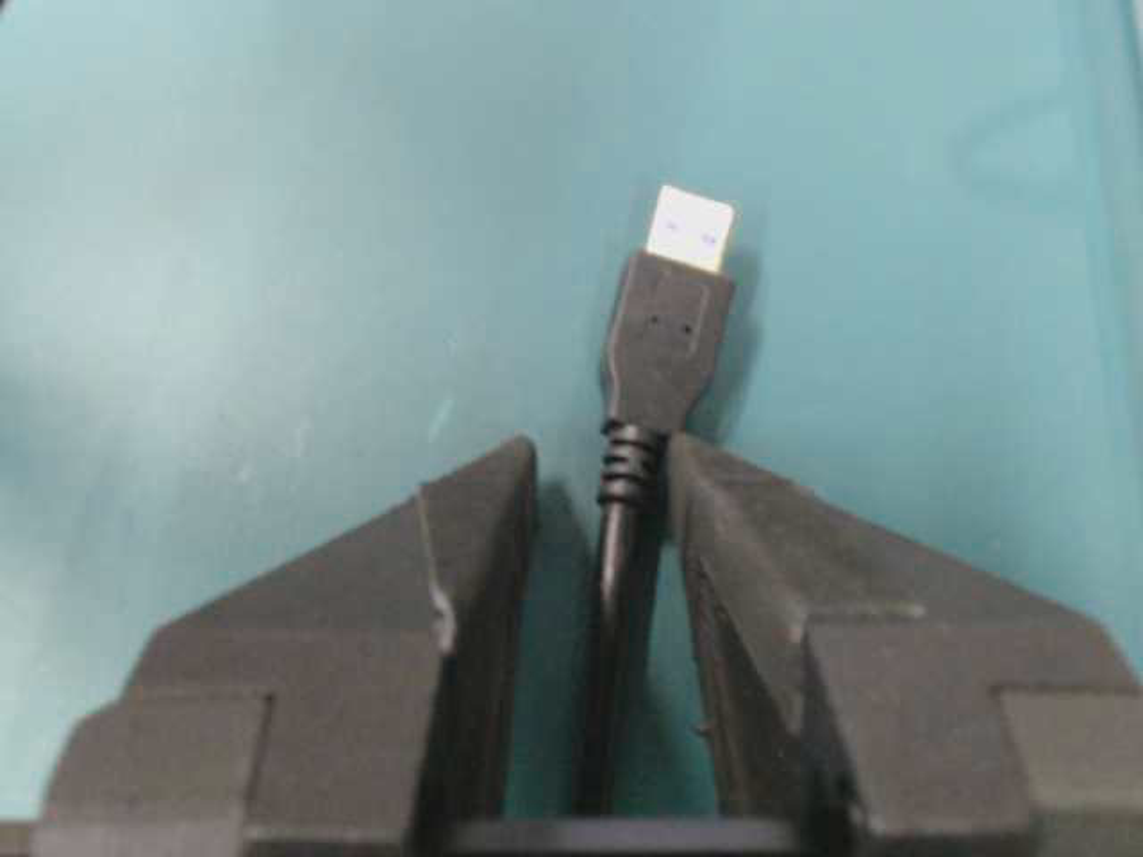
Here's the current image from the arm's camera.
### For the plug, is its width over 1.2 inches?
no

